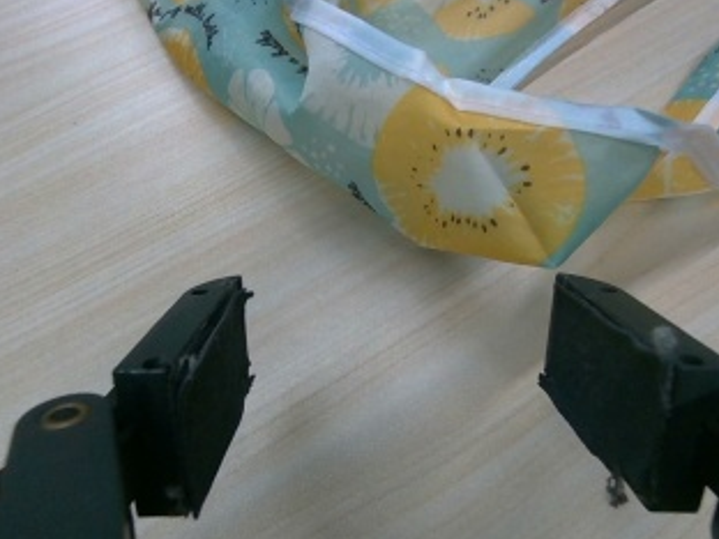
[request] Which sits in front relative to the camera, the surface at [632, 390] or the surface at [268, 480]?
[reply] The surface at [632, 390].
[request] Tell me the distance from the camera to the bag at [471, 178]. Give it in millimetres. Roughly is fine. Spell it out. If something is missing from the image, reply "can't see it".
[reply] One hundred five millimetres.
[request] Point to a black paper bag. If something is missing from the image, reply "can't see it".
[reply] can't see it
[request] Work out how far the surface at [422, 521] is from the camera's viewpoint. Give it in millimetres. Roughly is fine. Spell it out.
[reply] One hundred fourteen millimetres.
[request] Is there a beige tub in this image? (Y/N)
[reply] N.
